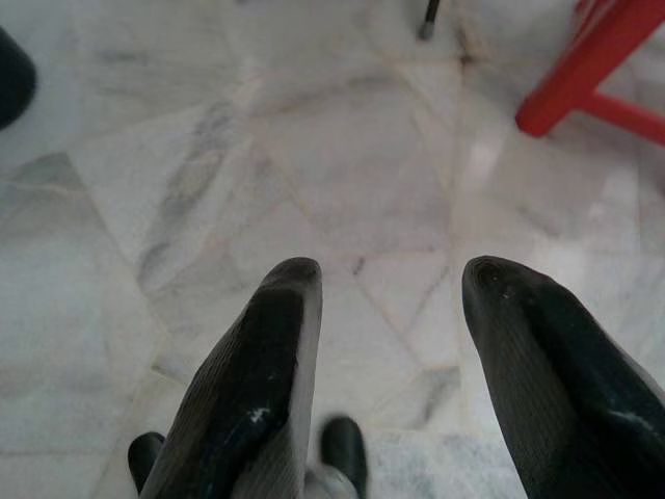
The z-distance from the camera to point 334,138 is 82.5 centimetres.
Point 134,384 has a depth from the camera of 70.8 centimetres.
The estimated depth of point 555,153 from the camera is 82.3 centimetres.
Taking depth into account, point 147,33 and point 197,140 are 28.5 centimetres apart.
Going straight from point 487,224 to point 555,153 covers 21.7 centimetres.
Of point 487,224 and point 147,33, the more remote from the camera is point 147,33.
